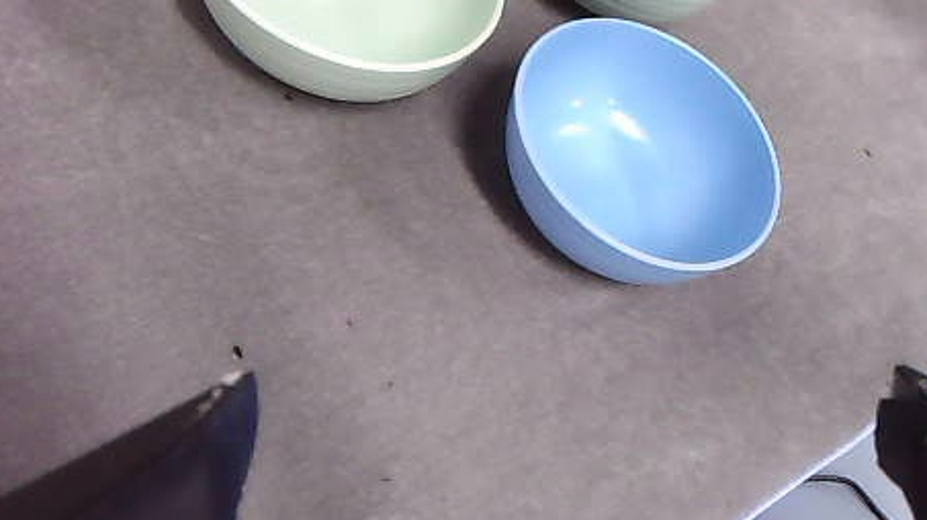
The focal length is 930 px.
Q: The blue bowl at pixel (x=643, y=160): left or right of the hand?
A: Right.
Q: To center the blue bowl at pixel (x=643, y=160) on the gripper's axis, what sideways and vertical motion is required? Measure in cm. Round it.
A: Right by 4 centimeters, down by 7 centimeters.
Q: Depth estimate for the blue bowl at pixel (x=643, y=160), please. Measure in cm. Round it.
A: 48 centimeters.
